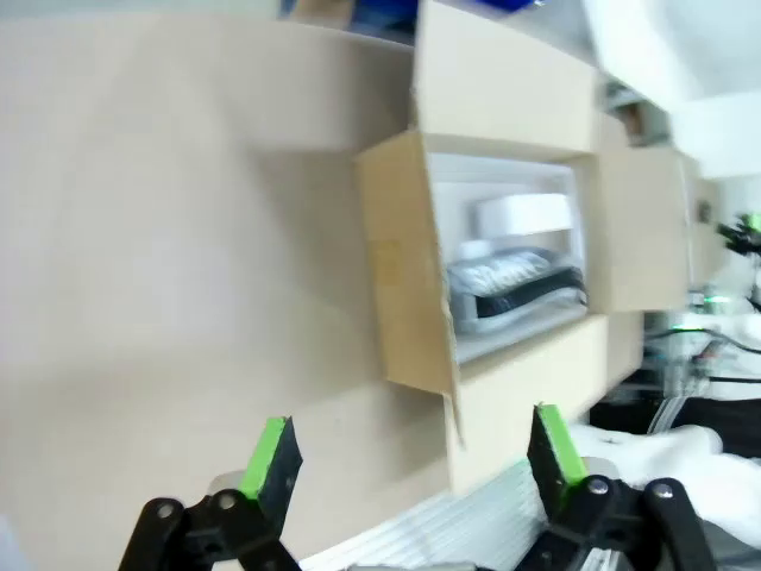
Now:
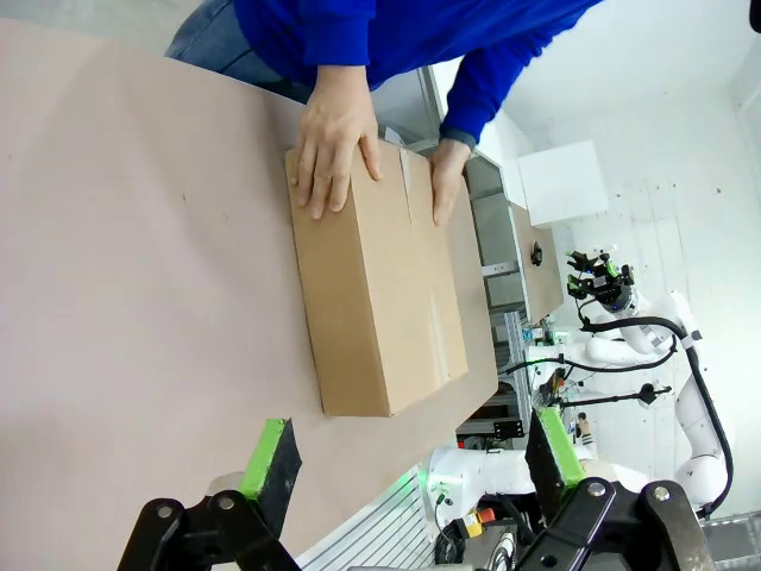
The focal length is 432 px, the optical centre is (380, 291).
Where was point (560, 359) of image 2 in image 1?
[715, 332]
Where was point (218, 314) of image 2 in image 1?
[304, 285]
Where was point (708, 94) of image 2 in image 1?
out of view
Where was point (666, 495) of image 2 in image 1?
on the gripper
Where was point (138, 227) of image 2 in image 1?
[213, 199]
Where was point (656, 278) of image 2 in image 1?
out of view
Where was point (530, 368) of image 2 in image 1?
[685, 336]
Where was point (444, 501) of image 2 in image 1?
hidden
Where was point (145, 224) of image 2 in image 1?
[221, 195]
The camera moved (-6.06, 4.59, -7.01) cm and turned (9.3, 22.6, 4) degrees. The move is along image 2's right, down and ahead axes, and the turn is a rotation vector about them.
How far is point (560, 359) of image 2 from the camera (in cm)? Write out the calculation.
Same point in image 1: (715, 332)
Lens distortion: too large to triangulate
Depth ≈ 192.7 cm
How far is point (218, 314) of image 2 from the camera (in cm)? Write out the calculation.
Same point in image 1: (304, 285)
Lens distortion: too large to triangulate
Depth ≈ 42.7 cm
